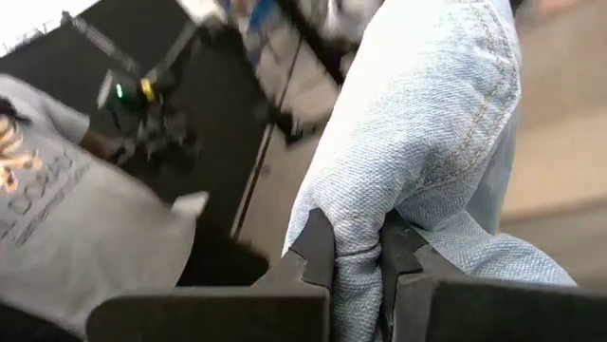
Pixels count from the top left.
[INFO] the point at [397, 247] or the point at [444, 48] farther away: the point at [444, 48]
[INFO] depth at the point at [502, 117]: 9.4 cm
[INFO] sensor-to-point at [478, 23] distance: 9.7 cm
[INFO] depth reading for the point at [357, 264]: 8.1 cm
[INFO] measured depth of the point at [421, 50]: 9.8 cm
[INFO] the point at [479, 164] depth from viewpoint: 9.2 cm
